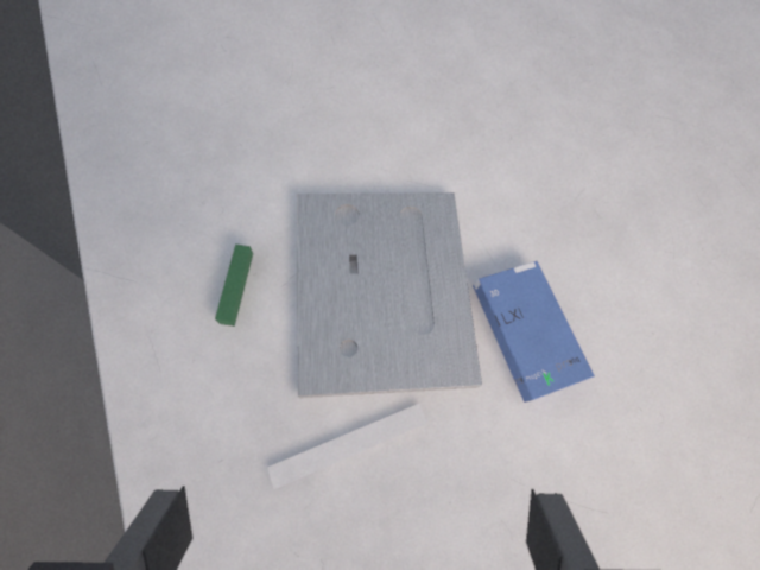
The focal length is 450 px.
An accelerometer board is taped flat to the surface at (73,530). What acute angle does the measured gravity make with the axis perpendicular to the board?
90°
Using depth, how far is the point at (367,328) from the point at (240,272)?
4 inches
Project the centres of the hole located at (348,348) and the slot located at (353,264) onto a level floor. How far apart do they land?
3 inches
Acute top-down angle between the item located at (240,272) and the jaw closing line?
83°
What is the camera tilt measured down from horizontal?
69°
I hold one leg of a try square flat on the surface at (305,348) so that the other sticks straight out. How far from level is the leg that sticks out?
90°
